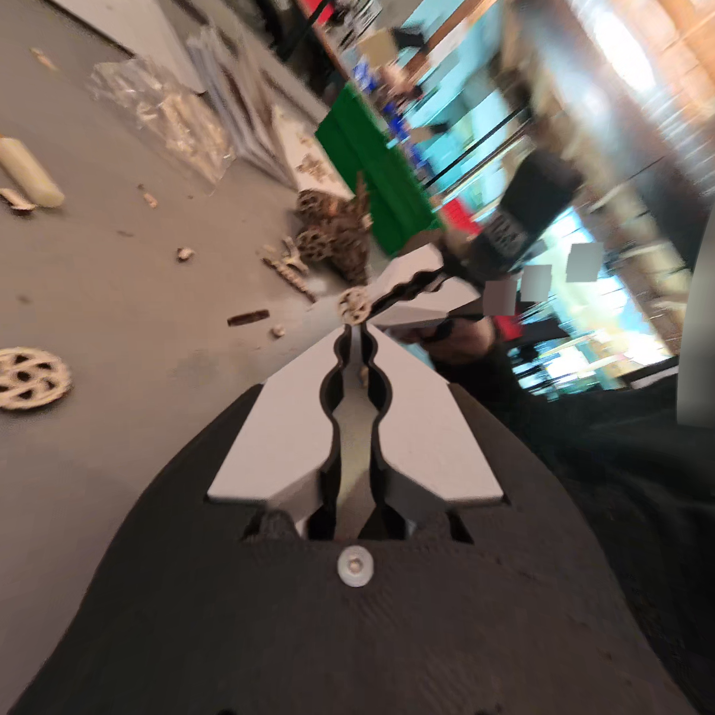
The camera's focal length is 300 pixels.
* **lens-to-pixel (712, 468) distance:** 0.22 meters
* **less depth (pixel (667, 229) vs pixel (708, 135)):** pixel (708, 135)
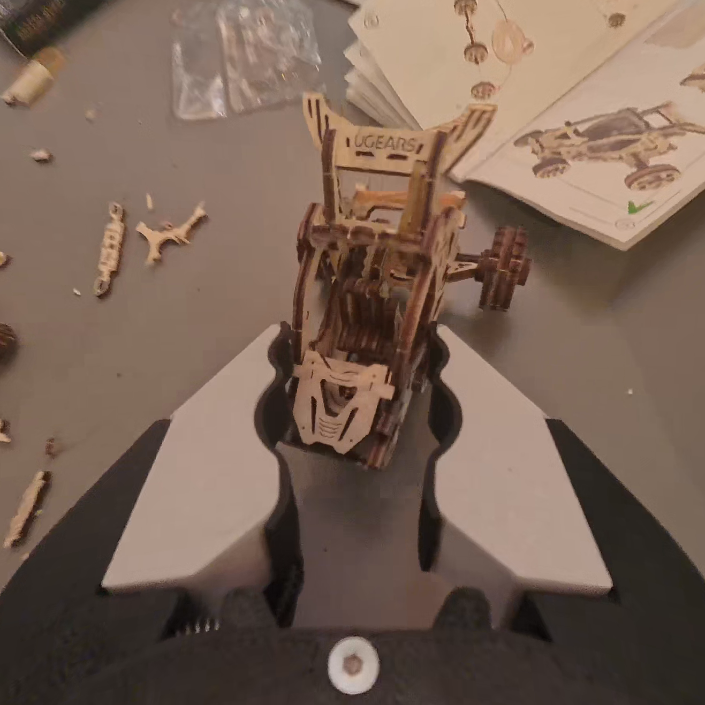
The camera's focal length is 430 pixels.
* **lens-to-pixel (639, 70) distance:** 0.21 meters
* **less depth (pixel (442, 561) vs pixel (664, 361)):** pixel (442, 561)
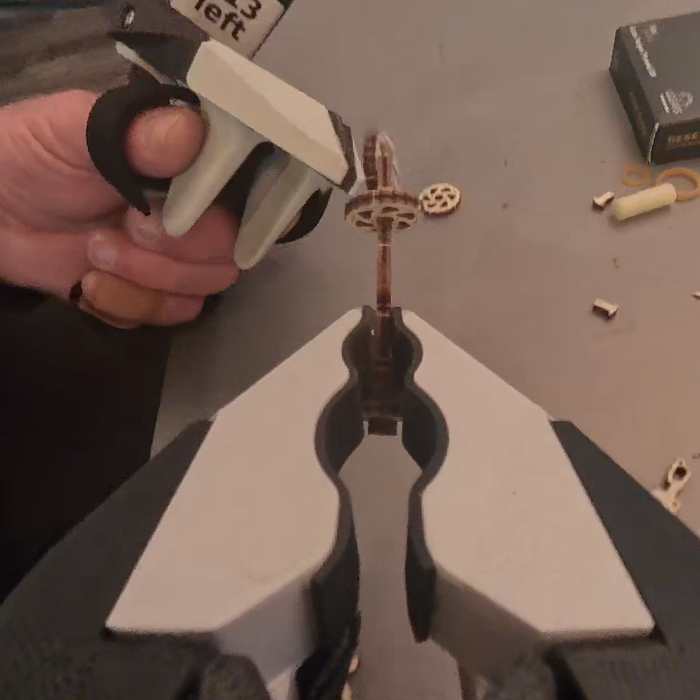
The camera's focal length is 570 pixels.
* **lens-to-pixel (481, 297) distance:** 0.25 meters
* **less depth (pixel (466, 556) vs pixel (536, 301)):** pixel (466, 556)
